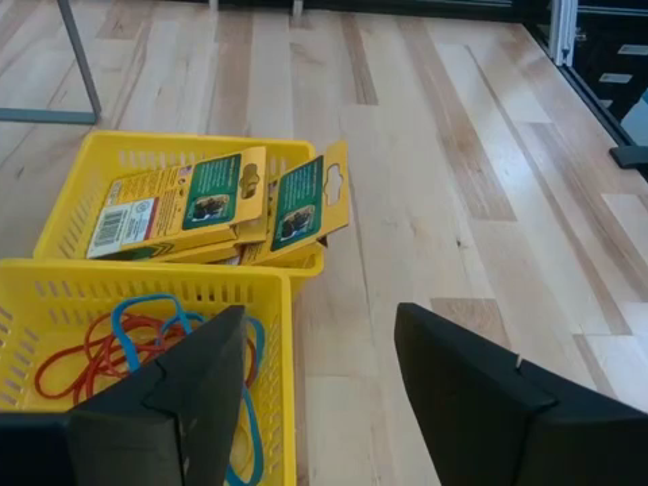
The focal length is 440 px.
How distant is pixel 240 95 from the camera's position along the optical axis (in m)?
0.432

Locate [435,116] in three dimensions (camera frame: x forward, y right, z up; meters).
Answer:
(0.447, 0.110, 0.126)

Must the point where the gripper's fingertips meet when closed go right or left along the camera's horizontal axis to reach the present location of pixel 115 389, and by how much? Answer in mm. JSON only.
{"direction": "left", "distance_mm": 31}

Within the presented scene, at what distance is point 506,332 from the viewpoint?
0.294m

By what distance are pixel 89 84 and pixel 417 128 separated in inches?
11.76

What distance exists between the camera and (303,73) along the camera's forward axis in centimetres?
47.1

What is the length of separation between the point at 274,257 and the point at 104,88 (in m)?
0.302

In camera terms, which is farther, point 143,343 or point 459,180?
point 459,180

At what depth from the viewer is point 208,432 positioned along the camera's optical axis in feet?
0.230

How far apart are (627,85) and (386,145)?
1.662 feet

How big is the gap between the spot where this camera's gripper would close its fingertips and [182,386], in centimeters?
5.2

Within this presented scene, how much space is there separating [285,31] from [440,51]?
0.621 ft

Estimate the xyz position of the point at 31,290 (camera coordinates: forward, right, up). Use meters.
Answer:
(0.217, -0.155, -0.025)

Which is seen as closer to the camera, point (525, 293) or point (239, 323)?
point (239, 323)

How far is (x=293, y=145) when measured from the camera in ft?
0.982

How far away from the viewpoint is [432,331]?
0.295 ft

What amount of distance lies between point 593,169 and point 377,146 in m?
0.201

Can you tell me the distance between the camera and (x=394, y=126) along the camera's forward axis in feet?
1.406

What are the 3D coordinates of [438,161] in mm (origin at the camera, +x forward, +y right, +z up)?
(400, 101, 73)

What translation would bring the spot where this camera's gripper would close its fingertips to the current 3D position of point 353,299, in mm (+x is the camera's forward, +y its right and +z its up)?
(184, 18, -17)

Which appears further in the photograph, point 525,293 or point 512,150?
point 512,150

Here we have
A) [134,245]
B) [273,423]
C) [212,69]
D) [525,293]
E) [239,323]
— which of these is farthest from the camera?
[212,69]

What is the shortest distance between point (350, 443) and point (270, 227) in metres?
0.127

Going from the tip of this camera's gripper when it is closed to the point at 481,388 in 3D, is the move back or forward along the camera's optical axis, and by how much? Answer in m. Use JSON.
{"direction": "back", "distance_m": 0.038}

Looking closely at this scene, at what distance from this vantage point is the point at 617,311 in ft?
1.041

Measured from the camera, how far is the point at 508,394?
0.065 meters

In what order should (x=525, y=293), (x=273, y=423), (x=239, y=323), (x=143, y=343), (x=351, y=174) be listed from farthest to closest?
1. (x=351, y=174)
2. (x=525, y=293)
3. (x=143, y=343)
4. (x=273, y=423)
5. (x=239, y=323)
